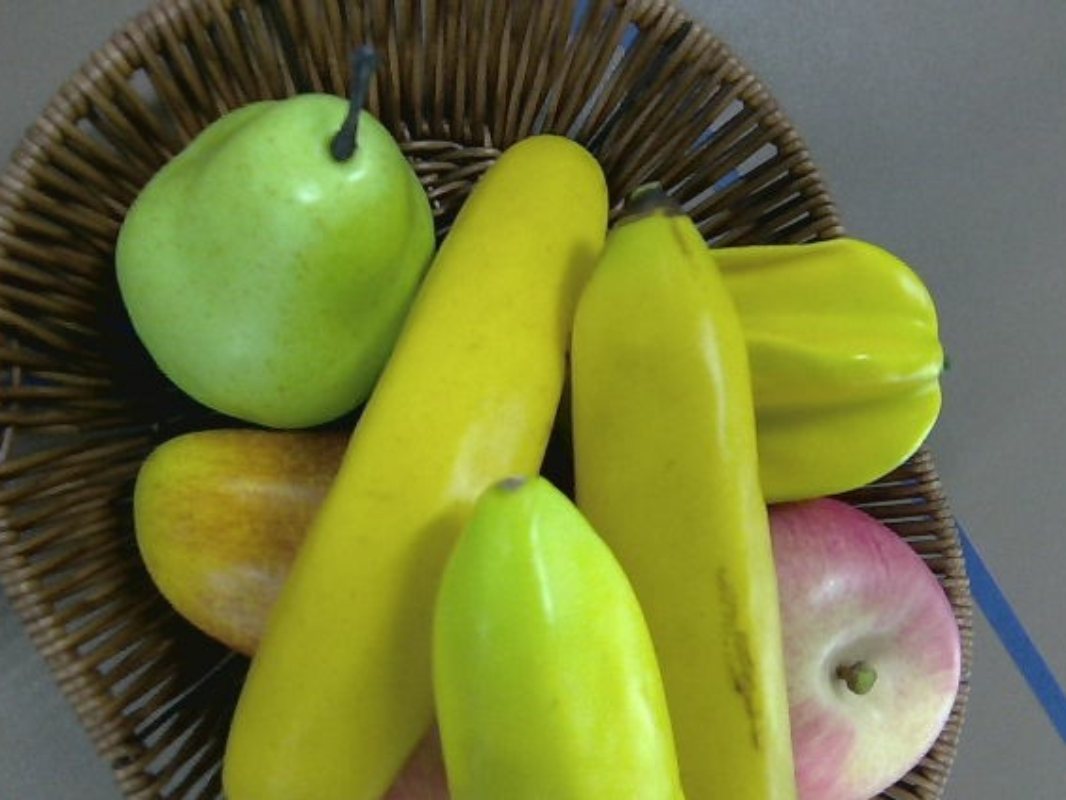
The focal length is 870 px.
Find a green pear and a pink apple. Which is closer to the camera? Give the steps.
Green pear: at (278, 246), depth ≈ 16.6 cm
Pink apple: at (868, 621), depth ≈ 20.6 cm
Compare the depths: 16.6 < 20.6
Closer: green pear
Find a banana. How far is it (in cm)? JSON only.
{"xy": [336, 706], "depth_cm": 15.7}
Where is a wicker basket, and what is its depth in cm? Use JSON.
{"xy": [63, 404], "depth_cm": 21.0}
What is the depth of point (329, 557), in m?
0.159
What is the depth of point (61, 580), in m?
0.199
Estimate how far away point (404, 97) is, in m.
0.239
